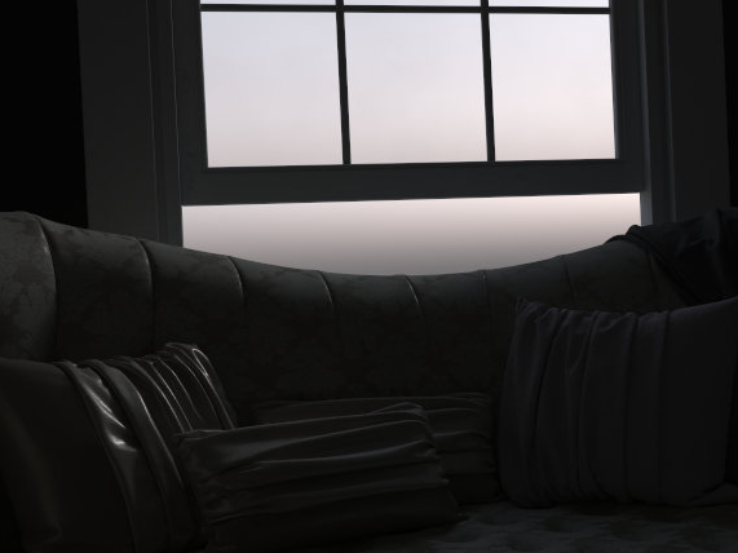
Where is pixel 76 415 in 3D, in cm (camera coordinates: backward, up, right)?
(-218, -26, -54)

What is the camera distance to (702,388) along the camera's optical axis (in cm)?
235

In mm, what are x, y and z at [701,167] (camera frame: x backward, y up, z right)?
(-3350, 327, 989)

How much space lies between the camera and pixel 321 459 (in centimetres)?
215

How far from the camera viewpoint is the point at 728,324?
2410mm

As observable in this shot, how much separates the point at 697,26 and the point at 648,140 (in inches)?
14.5

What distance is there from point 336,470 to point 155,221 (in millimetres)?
1236

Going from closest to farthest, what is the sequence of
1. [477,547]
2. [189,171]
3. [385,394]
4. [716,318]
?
[477,547] < [716,318] < [385,394] < [189,171]

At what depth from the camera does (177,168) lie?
3189 millimetres

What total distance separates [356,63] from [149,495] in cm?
161

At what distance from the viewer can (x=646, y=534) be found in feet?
6.96

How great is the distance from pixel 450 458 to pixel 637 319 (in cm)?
51

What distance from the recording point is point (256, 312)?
8.68 ft

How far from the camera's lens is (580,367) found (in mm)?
2425

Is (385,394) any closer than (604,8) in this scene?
Yes

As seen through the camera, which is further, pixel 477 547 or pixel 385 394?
pixel 385 394

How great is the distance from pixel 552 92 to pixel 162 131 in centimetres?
114

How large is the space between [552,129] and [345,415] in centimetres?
131

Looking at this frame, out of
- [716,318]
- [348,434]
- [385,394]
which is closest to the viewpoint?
[348,434]

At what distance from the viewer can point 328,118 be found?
332cm

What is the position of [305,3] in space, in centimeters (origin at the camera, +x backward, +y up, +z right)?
(-332, 78, -18)

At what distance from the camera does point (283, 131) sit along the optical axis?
3.31m
